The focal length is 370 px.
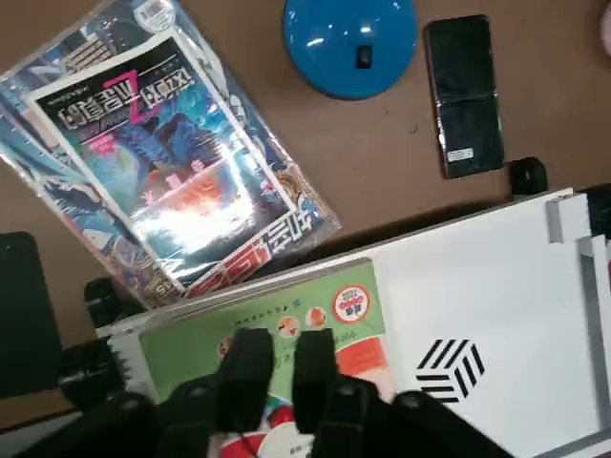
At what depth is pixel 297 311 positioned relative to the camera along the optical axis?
27.0 centimetres

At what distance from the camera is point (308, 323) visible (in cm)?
27.3

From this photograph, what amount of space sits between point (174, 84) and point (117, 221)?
5.61 inches

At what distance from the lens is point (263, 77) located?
37.1cm

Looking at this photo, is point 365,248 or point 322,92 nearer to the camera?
point 365,248

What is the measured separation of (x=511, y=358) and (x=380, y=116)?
10.63 inches

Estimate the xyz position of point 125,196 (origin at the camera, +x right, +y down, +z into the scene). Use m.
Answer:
(-0.161, -0.032, 0.324)

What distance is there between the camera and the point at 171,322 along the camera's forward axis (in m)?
0.250

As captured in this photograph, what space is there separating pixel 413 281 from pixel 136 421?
0.825 feet

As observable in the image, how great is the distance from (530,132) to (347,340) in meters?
0.341

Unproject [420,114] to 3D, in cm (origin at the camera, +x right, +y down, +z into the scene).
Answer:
(12.3, -13.0, 40.5)

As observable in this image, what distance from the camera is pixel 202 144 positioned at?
353 millimetres

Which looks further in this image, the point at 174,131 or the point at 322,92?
the point at 322,92

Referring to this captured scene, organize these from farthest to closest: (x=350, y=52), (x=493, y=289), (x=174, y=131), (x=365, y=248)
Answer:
(x=350, y=52), (x=174, y=131), (x=493, y=289), (x=365, y=248)

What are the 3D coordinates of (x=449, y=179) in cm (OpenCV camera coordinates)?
(16.1, -6.1, 42.2)

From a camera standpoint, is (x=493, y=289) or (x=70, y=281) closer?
(x=493, y=289)

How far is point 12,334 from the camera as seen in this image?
0.360 metres

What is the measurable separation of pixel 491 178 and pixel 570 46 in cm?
17.8

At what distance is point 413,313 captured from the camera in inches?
12.11

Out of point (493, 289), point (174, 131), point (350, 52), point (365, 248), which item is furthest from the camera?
point (350, 52)

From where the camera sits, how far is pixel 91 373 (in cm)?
24.8

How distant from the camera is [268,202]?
14.88 inches

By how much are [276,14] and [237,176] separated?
0.543 feet
